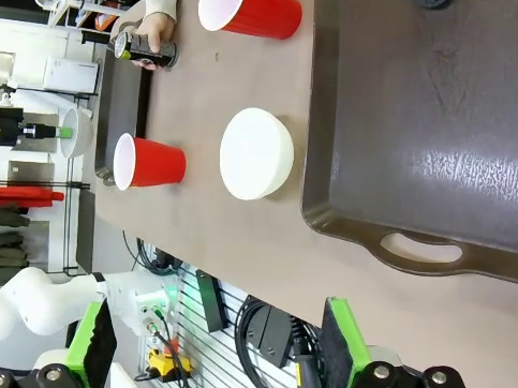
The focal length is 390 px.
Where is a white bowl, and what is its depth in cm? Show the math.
Location: (255, 154)
Opposite edges: (256, 108), (256, 198)
Apparent size = 198 − 108 = 90 px
Real size ≈ 10.7 cm
Depth = focal length × real size / apparent size = 390 × 10.7 / 90 = 46.4 cm
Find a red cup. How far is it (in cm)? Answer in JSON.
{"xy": [241, 1], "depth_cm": 38.9}
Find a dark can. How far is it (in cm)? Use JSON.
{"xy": [132, 46], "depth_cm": 66.6}
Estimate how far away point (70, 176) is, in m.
3.753
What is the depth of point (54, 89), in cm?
331.3
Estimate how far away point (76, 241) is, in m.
3.976
